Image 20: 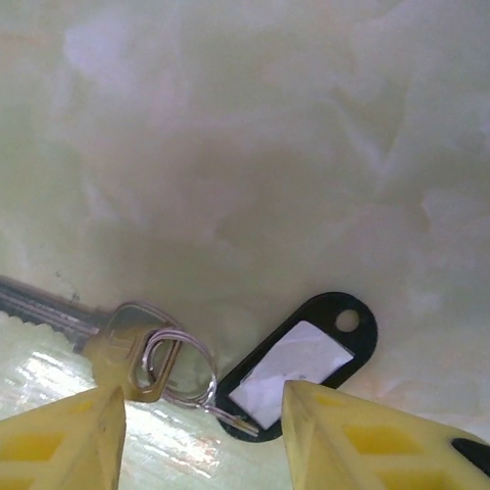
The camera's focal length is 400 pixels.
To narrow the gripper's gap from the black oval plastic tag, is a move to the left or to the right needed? Right
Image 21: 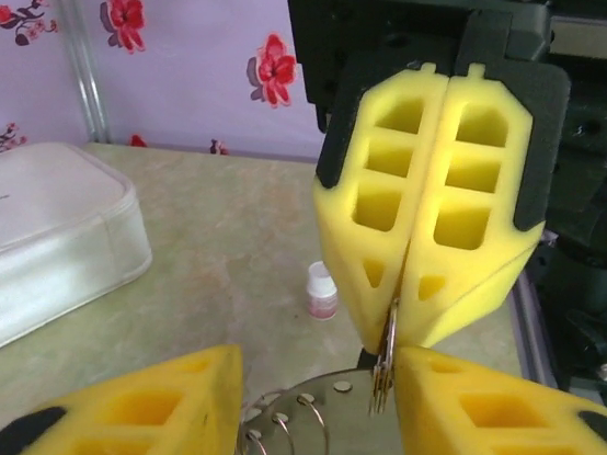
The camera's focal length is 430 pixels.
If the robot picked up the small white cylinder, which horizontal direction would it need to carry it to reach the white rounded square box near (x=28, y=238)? Left
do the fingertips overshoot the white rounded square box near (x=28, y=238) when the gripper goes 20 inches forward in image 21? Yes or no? Yes
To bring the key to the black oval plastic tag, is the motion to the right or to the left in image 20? Right
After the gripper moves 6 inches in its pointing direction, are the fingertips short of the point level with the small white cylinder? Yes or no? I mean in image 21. Yes
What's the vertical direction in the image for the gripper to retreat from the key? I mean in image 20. Down
